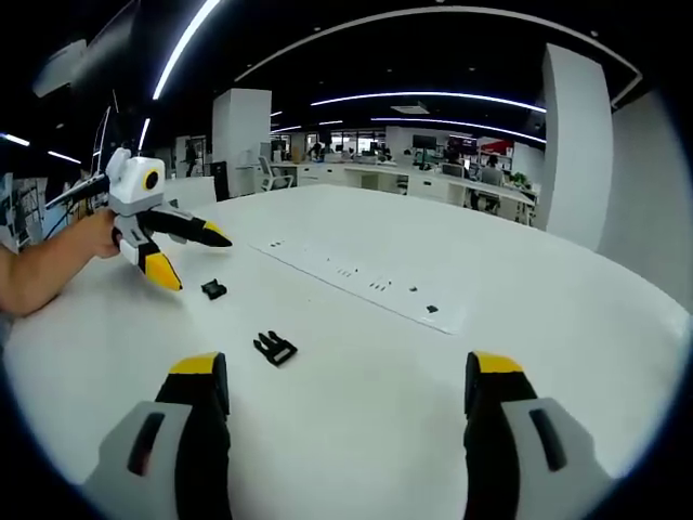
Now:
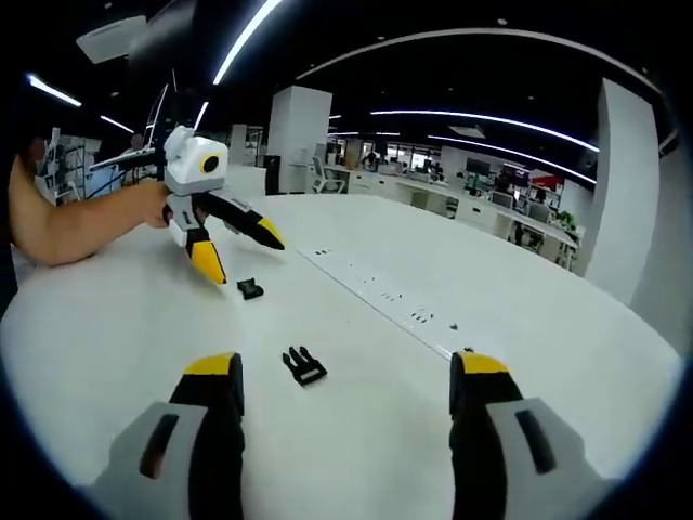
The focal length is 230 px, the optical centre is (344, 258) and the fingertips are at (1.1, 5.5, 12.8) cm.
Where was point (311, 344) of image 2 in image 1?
[277, 328]
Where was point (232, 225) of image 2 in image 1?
[178, 236]
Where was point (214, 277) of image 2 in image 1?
[171, 286]
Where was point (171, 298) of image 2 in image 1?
[135, 316]
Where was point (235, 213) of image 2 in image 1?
[180, 224]
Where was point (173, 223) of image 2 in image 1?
[124, 243]
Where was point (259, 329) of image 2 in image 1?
[228, 324]
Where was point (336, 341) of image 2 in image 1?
[302, 322]
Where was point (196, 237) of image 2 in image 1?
[147, 251]
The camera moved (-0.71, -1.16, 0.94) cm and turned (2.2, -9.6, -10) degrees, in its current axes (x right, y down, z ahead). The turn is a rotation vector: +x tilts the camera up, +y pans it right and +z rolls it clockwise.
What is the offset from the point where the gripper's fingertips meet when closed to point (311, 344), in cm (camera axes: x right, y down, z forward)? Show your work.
In image 1: (277, 328)
Lens distortion: too large to triangulate
Estimated depth: about 16.6 cm
Right of the camera: about -2.5 cm
Down from the camera: about 6.6 cm
Offset = (right, down, depth) - fingertips = (-2.5, 6.6, 16.6) - (1.1, 5.5, 12.8) = (-3.6, 1.1, 3.8) cm
Would closing now pinch that exact spot? no
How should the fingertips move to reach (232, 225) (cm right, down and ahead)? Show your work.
In image 1: (178, 236)
Lens distortion: too large to triangulate
Estimated depth: about 26.8 cm
Right of the camera: about -14.4 cm
Down from the camera: about -4.2 cm
Offset = (right, down, depth) - fingertips = (-14.4, -4.2, 26.8) - (1.1, 5.5, 12.8) = (-15.5, -9.7, 14.0) cm
Would closing now pinch that exact spot? no
